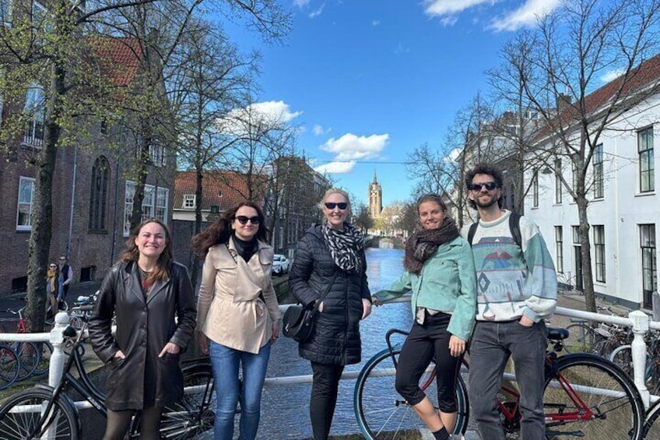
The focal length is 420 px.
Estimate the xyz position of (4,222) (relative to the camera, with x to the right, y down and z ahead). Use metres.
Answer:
(-12.64, 0.09, 16.20)

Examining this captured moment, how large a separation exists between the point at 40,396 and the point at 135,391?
85cm

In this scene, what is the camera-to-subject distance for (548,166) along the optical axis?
1039 centimetres

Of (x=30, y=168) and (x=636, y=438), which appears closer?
(x=636, y=438)

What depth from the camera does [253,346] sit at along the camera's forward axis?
284cm

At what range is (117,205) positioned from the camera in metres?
23.6

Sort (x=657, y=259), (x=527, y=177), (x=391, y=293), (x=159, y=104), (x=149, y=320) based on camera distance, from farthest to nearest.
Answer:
(x=527, y=177)
(x=657, y=259)
(x=159, y=104)
(x=391, y=293)
(x=149, y=320)

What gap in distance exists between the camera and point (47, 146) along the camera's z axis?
710 cm

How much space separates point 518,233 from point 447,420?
137 centimetres

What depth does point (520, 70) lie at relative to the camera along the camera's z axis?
9.95 metres

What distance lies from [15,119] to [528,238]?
27.4 ft

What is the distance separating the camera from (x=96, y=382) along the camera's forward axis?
5410 millimetres

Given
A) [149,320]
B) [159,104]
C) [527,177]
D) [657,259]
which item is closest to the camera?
[149,320]

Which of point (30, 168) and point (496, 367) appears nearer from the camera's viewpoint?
point (496, 367)

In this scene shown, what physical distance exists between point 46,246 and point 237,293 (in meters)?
6.05

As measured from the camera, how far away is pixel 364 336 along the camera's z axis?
41.4ft

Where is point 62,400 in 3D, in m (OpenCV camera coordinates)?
(-1.82, 1.23, 2.84)

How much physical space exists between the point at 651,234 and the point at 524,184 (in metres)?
6.95

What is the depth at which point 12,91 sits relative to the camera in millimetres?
6527

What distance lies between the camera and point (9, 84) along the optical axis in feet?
21.3

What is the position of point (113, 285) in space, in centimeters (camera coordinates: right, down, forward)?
(-138, 42, 266)

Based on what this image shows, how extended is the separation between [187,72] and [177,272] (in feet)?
36.4

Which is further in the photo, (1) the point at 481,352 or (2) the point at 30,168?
(2) the point at 30,168
